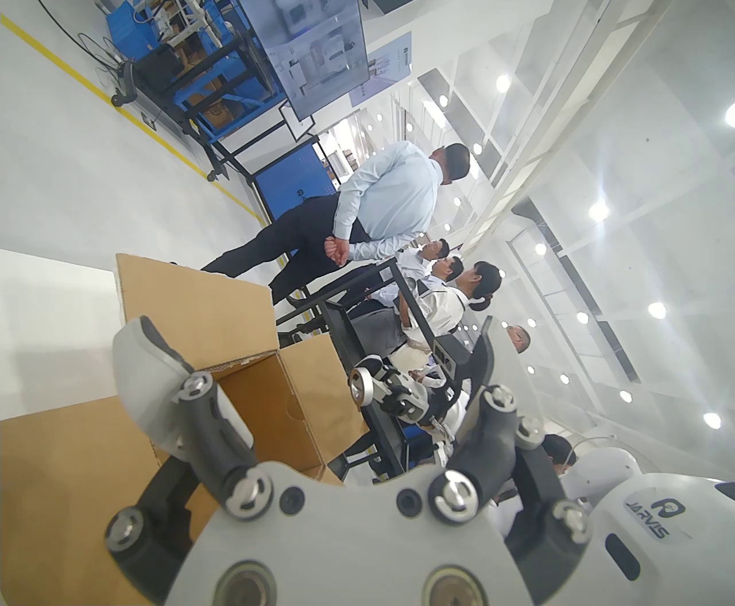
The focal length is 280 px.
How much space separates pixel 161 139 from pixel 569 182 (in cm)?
583.2

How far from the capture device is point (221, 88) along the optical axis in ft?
7.626

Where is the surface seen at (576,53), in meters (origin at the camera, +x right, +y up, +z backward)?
(3.016, 3.416, -3.297)

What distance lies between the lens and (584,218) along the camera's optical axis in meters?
4.452

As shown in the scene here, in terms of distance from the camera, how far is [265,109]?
9.072 feet

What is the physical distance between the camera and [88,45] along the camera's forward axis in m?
1.520

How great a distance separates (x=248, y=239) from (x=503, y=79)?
4840 millimetres

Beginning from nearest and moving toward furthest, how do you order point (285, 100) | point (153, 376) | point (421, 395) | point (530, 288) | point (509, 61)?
point (153, 376) < point (421, 395) < point (285, 100) < point (509, 61) < point (530, 288)

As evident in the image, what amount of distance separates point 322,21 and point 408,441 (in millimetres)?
2840

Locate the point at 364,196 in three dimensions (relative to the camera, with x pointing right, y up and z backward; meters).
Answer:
(0.064, 0.563, -1.384)

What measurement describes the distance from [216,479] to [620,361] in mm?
6878

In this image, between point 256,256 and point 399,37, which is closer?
point 256,256

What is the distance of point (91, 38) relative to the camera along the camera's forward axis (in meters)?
1.544

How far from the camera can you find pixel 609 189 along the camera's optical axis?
4.009 m

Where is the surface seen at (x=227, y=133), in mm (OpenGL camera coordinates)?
(-1325, 1851, -2846)

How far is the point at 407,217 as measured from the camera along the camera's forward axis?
140.5cm

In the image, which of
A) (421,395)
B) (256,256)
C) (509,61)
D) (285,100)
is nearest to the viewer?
(421,395)

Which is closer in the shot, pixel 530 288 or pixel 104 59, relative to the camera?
pixel 104 59

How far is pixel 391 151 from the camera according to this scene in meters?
1.301

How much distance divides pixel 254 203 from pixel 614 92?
517.8 centimetres

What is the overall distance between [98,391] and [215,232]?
81.90 inches

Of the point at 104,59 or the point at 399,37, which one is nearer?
the point at 104,59

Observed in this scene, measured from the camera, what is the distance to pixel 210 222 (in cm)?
214.7
